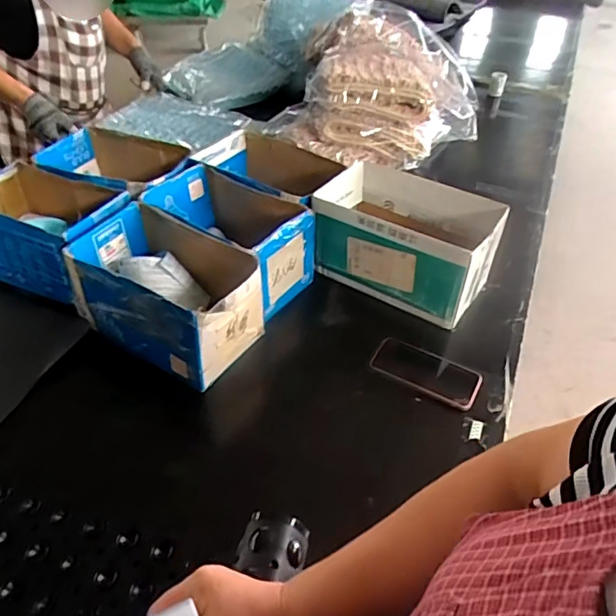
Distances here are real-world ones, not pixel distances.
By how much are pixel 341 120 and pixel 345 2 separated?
84.6 centimetres

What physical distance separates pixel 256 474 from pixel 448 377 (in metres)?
0.43

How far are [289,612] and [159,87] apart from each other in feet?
5.51

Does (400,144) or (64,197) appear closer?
(64,197)

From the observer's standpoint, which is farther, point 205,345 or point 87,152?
point 87,152

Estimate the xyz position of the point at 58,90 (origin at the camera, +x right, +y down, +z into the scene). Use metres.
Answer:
(-0.697, -0.607, 1.433)

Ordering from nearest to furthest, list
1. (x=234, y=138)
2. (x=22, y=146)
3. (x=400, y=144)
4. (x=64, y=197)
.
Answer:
(x=64, y=197), (x=234, y=138), (x=400, y=144), (x=22, y=146)

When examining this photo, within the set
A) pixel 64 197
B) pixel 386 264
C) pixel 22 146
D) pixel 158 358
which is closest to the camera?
pixel 158 358

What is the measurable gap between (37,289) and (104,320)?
200 mm

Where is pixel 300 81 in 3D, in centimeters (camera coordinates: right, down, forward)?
(-2.6, -81.2, 184.0)

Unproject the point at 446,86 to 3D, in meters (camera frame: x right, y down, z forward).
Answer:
(0.401, -0.639, 1.481)

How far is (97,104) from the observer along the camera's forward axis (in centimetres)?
157.8

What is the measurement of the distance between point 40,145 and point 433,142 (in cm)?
109.7

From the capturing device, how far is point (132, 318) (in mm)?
770

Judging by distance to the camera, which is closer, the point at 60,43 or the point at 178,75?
the point at 60,43

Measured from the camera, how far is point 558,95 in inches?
76.50

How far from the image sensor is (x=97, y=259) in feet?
2.70

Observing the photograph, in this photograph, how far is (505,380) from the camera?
0.82m

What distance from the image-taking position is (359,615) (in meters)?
0.40

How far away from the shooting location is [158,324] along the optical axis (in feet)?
2.42

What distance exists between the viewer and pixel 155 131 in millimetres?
1394

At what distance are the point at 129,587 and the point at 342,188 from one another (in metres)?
0.75

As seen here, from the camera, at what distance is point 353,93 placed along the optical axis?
124.0 cm
